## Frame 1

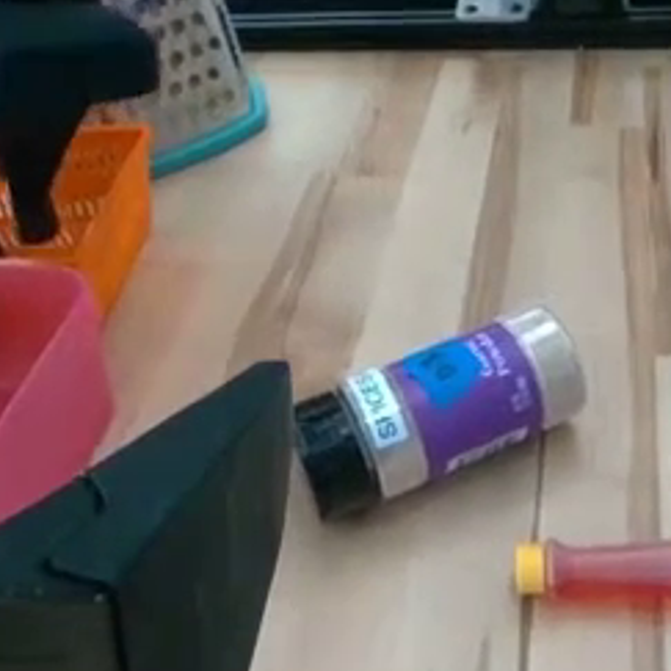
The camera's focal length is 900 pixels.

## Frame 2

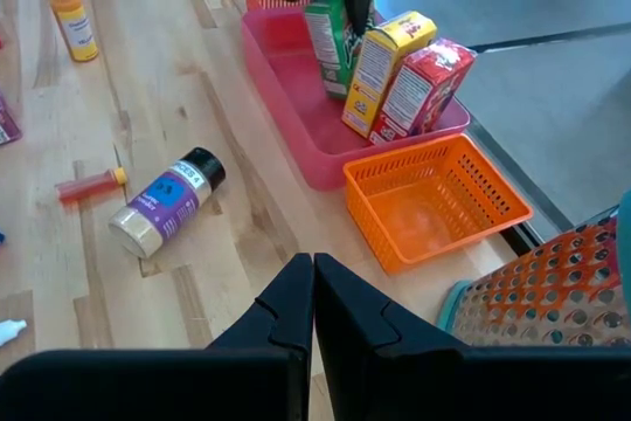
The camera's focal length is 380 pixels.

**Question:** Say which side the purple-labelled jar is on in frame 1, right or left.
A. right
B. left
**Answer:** A

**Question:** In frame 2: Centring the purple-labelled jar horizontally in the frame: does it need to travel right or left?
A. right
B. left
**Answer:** A

